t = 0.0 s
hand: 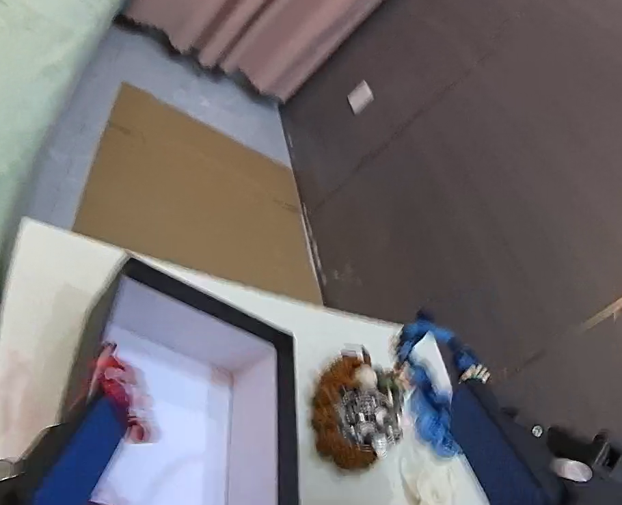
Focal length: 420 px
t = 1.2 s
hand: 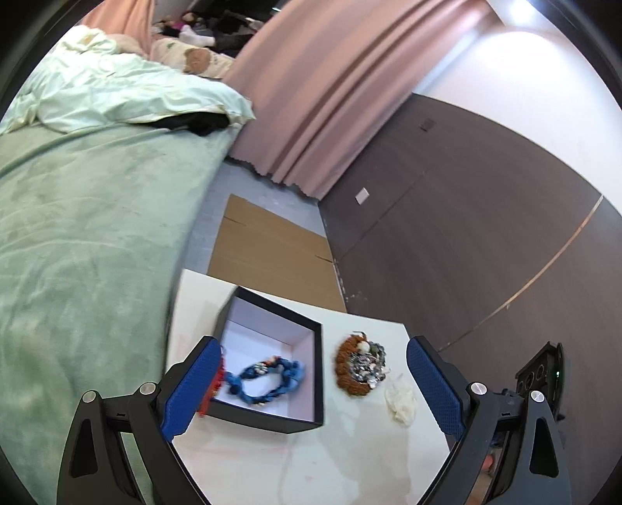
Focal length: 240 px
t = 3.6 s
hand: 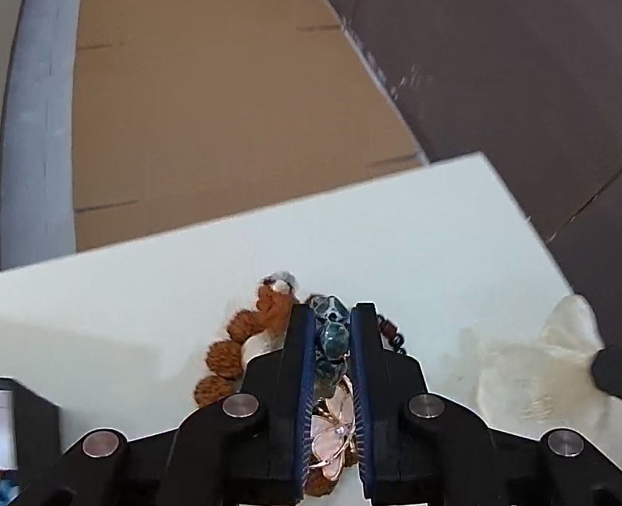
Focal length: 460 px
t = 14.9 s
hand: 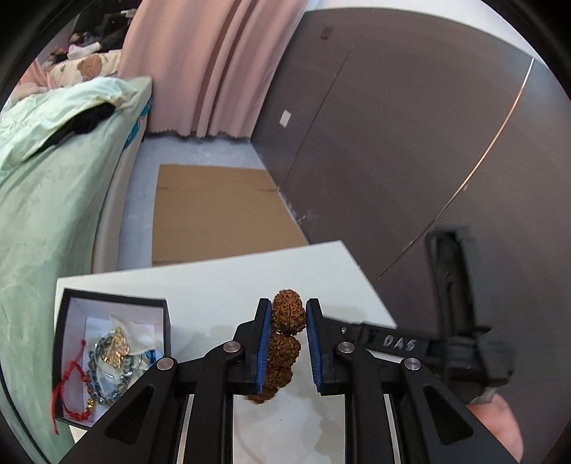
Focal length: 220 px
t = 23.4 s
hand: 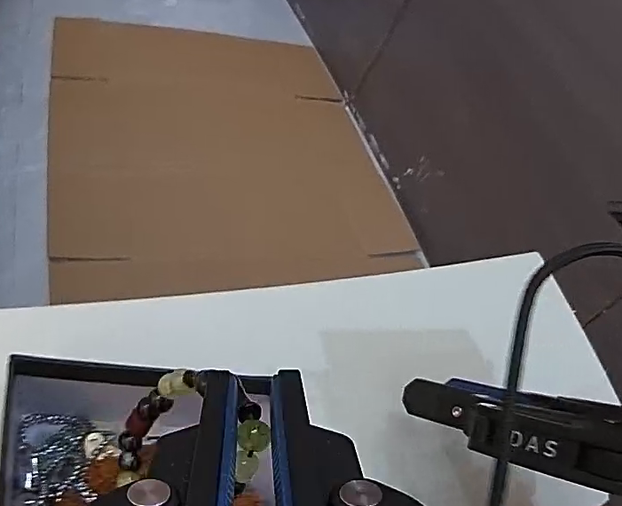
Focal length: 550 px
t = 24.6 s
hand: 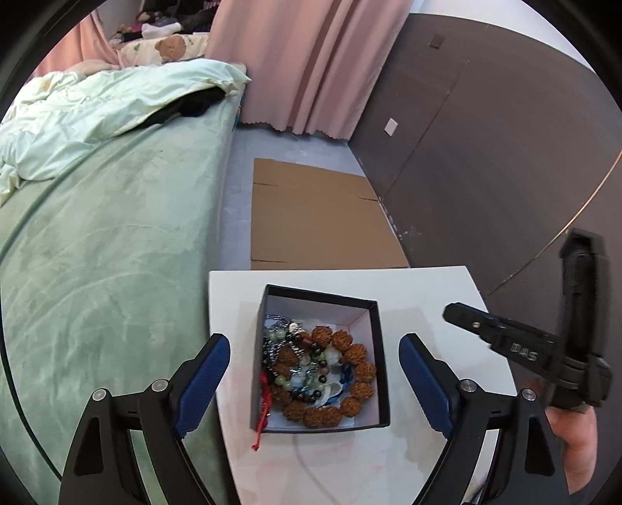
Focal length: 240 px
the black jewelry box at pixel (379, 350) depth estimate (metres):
0.2
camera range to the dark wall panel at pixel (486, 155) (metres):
0.6
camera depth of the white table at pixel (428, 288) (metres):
0.3
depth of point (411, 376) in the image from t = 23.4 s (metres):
0.3
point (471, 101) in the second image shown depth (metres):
0.9
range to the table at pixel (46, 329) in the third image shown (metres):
0.2
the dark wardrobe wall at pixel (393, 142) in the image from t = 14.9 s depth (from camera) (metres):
0.6
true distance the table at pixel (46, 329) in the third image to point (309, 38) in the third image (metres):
1.0
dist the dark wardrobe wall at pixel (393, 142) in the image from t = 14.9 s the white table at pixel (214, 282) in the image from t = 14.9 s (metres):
0.7
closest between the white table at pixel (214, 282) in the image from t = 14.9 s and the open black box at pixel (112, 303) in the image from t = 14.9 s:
open black box
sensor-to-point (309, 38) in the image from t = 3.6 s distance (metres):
1.0
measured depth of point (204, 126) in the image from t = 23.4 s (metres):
1.0
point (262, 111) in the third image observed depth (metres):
0.9
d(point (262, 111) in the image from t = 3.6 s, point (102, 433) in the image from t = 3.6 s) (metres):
0.9
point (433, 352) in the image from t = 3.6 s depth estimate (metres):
0.2
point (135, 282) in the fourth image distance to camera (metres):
0.2
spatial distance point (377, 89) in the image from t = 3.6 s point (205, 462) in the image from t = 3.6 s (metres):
1.0
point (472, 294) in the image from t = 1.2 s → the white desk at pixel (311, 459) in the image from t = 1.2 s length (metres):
0.7
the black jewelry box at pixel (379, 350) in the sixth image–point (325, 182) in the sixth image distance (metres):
1.1
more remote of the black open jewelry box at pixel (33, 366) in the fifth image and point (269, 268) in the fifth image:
point (269, 268) in the fifth image
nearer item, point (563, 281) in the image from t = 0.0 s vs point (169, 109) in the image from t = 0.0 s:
point (563, 281) in the image from t = 0.0 s
